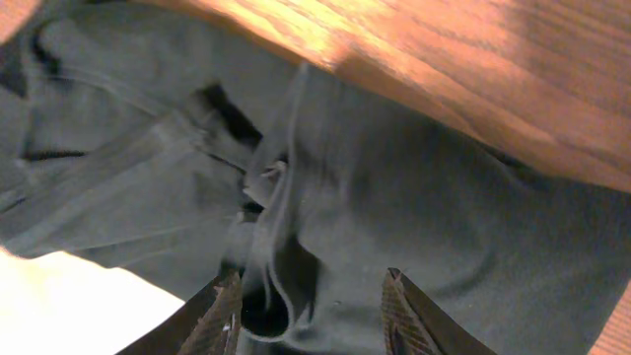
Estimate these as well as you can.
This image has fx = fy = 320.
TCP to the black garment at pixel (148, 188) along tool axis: 0.082 meters
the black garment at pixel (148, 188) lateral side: left
